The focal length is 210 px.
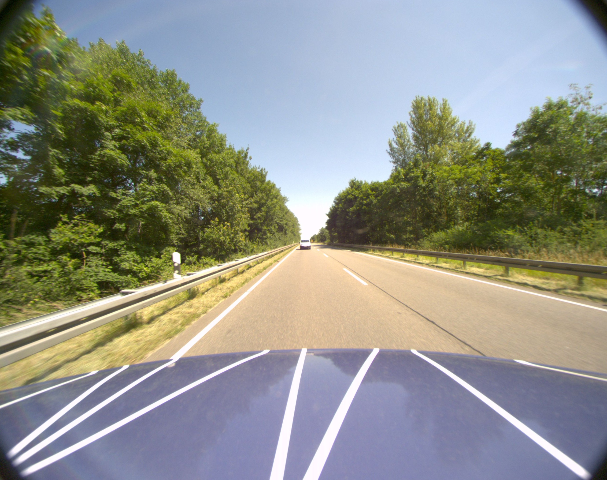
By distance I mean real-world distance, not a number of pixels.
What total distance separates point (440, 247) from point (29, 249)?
23.3 m

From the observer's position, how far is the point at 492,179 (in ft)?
65.3

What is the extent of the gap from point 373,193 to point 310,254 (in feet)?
46.0

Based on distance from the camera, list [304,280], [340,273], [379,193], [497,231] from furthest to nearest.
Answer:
[379,193] > [497,231] > [340,273] > [304,280]

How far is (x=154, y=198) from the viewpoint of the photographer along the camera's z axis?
9.85 meters

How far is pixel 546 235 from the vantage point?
443 inches

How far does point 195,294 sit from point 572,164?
63.0 ft

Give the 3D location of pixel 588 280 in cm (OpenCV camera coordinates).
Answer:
(673, 90, 506)

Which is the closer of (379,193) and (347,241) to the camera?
(379,193)

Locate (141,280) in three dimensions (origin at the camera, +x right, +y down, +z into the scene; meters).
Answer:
(-7.41, 1.72, 9.69)

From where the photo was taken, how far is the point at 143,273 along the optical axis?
379 inches

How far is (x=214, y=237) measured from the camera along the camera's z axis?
1667 centimetres

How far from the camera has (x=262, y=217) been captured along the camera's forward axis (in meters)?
27.3

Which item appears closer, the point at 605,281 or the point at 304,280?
the point at 605,281

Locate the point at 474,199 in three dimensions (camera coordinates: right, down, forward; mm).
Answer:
(19246, -4904, 24233)

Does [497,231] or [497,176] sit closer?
[497,231]

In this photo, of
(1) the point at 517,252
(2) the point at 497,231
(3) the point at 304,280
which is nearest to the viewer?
(3) the point at 304,280

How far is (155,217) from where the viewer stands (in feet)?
31.9

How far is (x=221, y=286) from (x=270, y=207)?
23288mm

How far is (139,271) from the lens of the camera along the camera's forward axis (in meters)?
9.55

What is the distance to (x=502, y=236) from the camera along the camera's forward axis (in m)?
12.2

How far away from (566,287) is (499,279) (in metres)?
1.69

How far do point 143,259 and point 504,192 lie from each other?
2975cm
